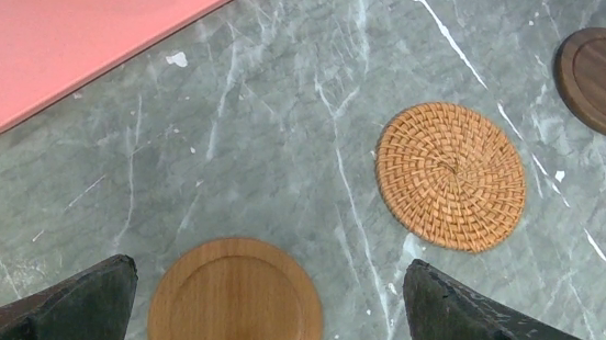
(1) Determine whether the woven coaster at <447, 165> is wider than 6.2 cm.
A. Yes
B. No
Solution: A
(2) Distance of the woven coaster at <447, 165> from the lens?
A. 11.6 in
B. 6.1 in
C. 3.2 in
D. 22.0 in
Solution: A
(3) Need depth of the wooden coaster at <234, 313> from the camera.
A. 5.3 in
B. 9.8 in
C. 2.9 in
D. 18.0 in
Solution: B
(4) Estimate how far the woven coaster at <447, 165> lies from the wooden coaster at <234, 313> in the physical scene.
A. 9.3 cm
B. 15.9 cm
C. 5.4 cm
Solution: B
